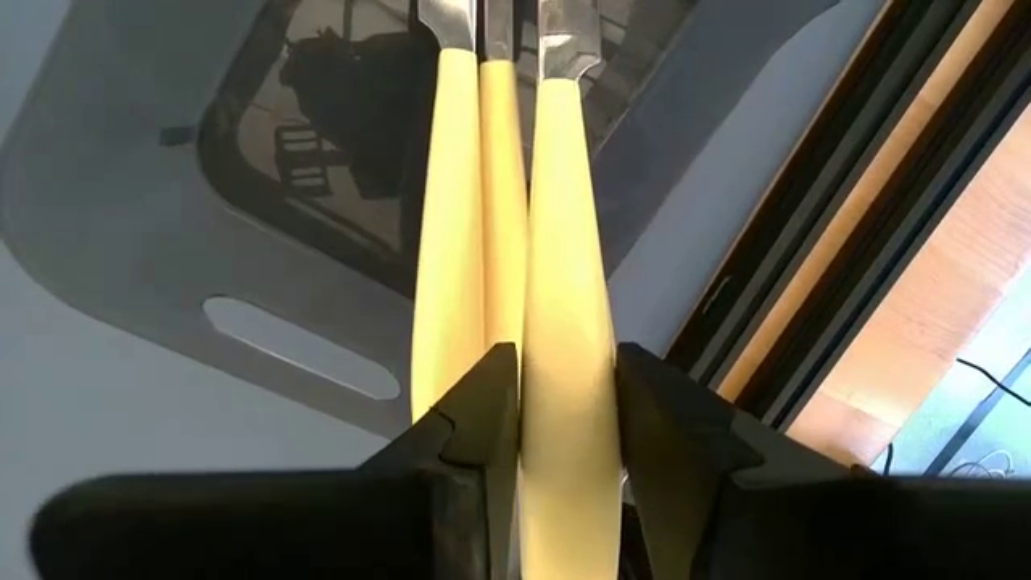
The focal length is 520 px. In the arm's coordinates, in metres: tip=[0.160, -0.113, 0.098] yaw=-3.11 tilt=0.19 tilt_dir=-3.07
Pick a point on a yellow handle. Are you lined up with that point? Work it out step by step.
Yellow handle: at (567, 363)
Going straight down, the gripper lands at: (562, 380)
Gap right in the image ≈ -0.002 m
Gap up in the image ≈ 0.009 m
Image right, in the arm's axes = (cos(yaw), sin(yaw)) = (cos(-3.11), sin(-3.11)) = (-1.000, -0.032)
Image up, in the arm's axes = (-sin(yaw), cos(yaw)) = (0.032, -1.000)
Move = gap right * image right + gap up * image up = -0.002 * (-1.000, -0.032) + 0.009 * (0.032, -1.000) = (0.002, -0.009) m
New position = tip + move = (0.160, -0.113) + (0.002, -0.009) = (0.162, -0.122) m
Distance to move = sqrt(0.002^2 + (-0.009)^2) = 0.009 m
Lined up (within 0.02 m)? 0.009 < 0.02, so yes
